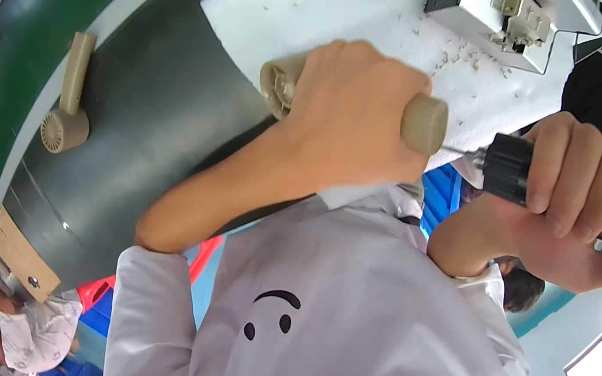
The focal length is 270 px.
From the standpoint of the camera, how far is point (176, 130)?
0.280 meters

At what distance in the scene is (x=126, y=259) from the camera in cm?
22.3

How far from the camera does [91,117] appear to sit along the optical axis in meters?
0.274

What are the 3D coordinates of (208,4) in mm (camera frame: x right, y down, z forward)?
(-92, -182, 212)

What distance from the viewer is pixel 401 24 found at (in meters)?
0.220

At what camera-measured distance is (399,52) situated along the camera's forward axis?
0.233m

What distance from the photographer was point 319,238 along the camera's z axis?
29.7cm

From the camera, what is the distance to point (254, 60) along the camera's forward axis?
9.53 inches

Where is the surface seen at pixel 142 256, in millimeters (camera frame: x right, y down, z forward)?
(-154, 70, 226)

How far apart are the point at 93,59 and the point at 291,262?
1.141ft

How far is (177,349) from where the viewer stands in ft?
0.543

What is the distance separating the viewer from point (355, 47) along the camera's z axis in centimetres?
13.1

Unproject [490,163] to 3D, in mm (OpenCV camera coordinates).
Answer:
(96, -10, 111)

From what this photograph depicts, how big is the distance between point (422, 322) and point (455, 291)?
3.22 inches
